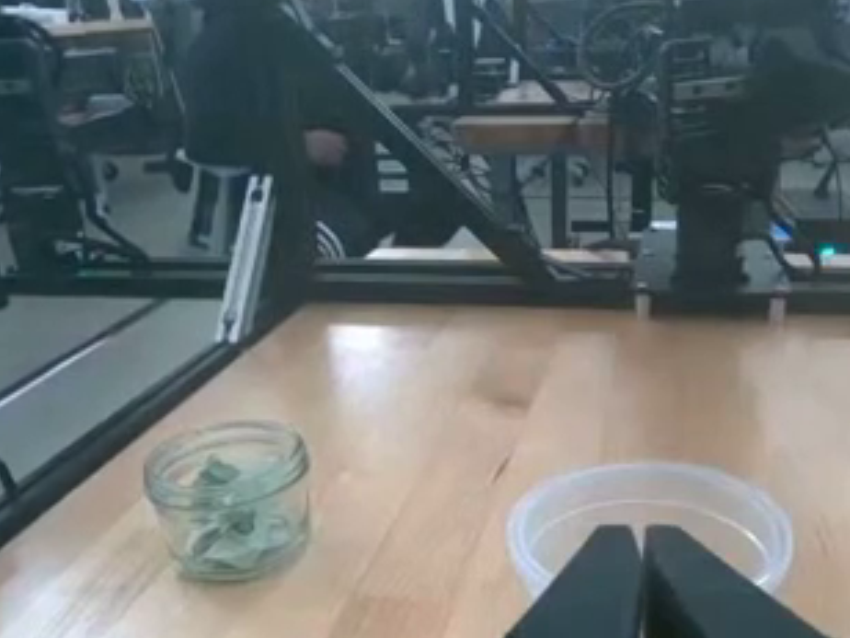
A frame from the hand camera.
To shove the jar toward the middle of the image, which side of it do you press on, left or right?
left
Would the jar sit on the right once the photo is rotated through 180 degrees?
yes
